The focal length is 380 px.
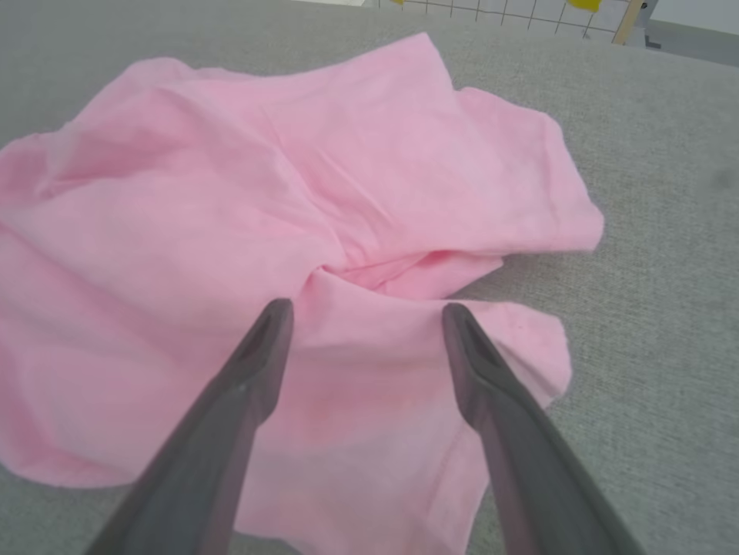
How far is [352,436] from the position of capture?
0.129m

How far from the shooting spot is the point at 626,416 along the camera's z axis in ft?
0.465

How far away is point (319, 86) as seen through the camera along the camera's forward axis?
16.0 cm

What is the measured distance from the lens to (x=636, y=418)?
141 millimetres

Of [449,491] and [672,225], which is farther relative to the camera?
[672,225]

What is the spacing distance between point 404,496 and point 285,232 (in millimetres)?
96

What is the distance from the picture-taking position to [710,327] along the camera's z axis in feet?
0.509

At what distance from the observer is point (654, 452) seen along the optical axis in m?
0.136

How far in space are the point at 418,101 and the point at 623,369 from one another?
13.3cm

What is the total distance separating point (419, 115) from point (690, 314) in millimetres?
137

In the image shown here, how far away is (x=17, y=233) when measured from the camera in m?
0.136

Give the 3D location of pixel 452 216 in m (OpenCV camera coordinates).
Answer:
(0.030, -0.022, 0.138)

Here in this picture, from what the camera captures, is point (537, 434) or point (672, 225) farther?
point (672, 225)

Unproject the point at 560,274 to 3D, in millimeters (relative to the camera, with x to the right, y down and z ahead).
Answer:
(83, -2, 169)

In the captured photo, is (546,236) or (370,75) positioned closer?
(546,236)

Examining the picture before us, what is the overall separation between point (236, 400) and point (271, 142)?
0.102 m

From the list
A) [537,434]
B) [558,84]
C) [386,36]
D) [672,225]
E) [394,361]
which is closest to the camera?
[537,434]

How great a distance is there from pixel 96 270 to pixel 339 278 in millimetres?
83

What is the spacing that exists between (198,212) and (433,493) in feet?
0.405

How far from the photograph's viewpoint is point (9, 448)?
5.03 inches

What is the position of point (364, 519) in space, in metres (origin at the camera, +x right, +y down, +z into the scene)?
(-0.002, 0.080, 0.126)

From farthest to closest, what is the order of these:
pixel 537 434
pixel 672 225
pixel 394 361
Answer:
pixel 672 225 → pixel 394 361 → pixel 537 434

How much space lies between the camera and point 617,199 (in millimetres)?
188
